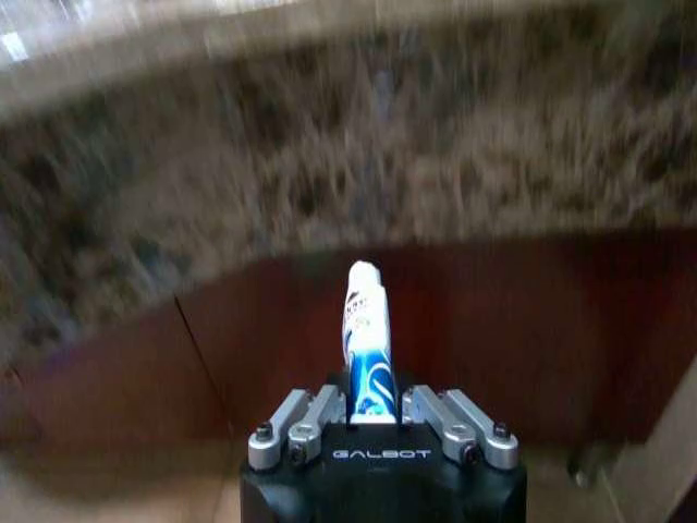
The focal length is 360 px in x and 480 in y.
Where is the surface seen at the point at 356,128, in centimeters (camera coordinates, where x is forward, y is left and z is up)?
(33.8, -0.6, 10.2)

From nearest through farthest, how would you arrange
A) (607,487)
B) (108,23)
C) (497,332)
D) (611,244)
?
(108,23)
(611,244)
(497,332)
(607,487)

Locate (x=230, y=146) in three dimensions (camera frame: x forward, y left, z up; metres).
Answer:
(0.353, 0.120, 0.092)

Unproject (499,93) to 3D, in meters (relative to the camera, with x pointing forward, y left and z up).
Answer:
(0.310, -0.132, 0.117)

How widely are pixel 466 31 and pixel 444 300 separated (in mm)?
264

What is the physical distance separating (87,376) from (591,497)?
103.0 centimetres

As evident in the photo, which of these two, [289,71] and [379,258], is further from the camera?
[379,258]

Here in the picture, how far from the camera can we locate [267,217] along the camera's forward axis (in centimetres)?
40.2

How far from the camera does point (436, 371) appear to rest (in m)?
0.551

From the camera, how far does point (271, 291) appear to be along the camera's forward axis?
0.511 meters

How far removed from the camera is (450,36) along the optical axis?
0.286 meters

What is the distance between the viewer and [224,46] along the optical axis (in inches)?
11.43

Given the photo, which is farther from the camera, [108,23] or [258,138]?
[258,138]

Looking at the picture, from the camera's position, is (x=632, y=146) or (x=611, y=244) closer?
(x=632, y=146)

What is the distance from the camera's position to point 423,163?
0.356 meters

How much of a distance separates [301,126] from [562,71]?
0.231 meters

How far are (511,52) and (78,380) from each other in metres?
0.790

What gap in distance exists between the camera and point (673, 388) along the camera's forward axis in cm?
51.7

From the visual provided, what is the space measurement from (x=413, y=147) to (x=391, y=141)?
2.2 cm

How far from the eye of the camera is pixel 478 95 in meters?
0.312

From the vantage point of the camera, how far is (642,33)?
27.2 centimetres

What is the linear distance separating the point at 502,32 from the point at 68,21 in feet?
1.087

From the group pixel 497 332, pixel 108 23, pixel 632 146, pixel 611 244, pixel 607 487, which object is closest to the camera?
pixel 108 23
